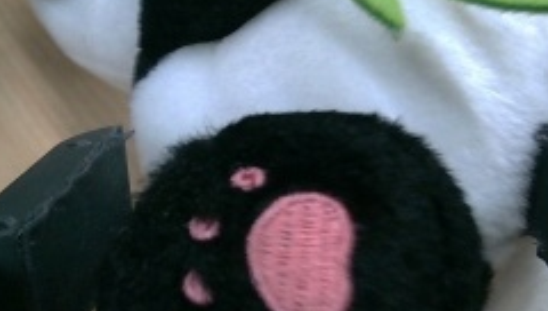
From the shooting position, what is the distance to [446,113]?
9.6 cm

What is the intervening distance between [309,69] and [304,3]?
0.01m

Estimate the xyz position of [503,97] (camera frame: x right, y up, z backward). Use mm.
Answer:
(46, 12, -97)

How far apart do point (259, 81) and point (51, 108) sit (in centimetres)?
14.6

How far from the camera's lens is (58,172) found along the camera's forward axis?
0.08 meters

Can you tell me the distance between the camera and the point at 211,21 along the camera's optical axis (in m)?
0.11

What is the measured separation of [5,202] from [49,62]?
178 mm

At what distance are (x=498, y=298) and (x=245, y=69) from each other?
76mm

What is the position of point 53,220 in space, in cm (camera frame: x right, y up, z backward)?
(-3.0, -0.9, -7.0)

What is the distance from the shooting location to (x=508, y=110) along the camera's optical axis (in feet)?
0.32

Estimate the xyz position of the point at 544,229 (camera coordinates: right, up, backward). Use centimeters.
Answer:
(4.7, -1.3, -8.6)

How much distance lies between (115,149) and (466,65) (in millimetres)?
68

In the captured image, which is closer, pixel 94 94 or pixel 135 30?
pixel 135 30

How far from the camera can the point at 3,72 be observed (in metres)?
0.23

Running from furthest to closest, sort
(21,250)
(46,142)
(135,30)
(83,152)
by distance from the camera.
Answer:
(46,142)
(135,30)
(83,152)
(21,250)

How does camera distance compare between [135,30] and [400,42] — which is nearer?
[400,42]

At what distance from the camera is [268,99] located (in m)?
0.10

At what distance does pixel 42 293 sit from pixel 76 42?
10.6 centimetres

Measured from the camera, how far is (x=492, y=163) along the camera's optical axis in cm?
9.1

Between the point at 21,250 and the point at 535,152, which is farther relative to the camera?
the point at 535,152

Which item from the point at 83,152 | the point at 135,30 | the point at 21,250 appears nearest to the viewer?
the point at 21,250

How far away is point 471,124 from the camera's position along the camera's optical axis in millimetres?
96

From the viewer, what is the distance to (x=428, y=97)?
3.77 inches
